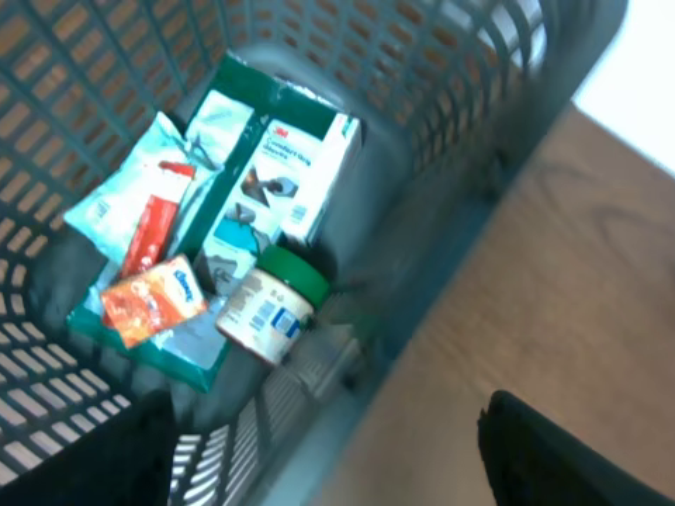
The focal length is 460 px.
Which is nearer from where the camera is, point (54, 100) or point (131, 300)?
point (54, 100)

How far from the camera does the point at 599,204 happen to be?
52.8cm

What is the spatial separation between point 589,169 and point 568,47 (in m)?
0.337

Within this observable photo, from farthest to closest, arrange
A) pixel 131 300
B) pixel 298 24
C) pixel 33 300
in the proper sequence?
pixel 298 24 > pixel 33 300 > pixel 131 300

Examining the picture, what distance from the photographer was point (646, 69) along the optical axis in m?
0.467

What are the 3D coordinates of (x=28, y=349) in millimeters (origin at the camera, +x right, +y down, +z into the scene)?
(-246, 77, 355)

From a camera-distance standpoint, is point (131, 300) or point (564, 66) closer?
point (564, 66)

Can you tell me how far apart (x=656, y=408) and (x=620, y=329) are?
86mm

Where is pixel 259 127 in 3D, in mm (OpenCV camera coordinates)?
(-78, -125, 453)

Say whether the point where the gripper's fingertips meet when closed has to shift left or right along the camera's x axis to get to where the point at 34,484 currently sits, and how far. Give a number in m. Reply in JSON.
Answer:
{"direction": "left", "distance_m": 0.036}

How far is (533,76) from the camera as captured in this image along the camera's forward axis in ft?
0.868

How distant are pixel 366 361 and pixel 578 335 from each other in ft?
1.291

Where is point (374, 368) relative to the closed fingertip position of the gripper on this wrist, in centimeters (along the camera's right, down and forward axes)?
(1.8, 1.3, 9.1)

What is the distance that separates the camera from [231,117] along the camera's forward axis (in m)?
0.452

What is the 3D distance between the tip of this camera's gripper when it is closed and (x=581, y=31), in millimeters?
251

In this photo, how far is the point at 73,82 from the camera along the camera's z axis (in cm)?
32.8

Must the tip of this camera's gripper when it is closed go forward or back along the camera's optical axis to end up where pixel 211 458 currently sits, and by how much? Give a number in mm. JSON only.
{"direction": "forward", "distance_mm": 224}

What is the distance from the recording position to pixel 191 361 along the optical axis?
402mm

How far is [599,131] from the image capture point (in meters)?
0.549

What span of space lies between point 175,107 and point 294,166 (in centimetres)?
13.2

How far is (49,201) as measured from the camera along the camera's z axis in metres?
0.374

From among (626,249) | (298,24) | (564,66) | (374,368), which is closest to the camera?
(374,368)

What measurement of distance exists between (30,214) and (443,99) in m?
0.357

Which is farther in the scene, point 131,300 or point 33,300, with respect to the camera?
point 33,300

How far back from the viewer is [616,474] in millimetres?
62

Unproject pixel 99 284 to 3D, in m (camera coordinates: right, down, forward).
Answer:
(-0.215, 0.029, 0.404)

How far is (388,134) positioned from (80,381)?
364mm
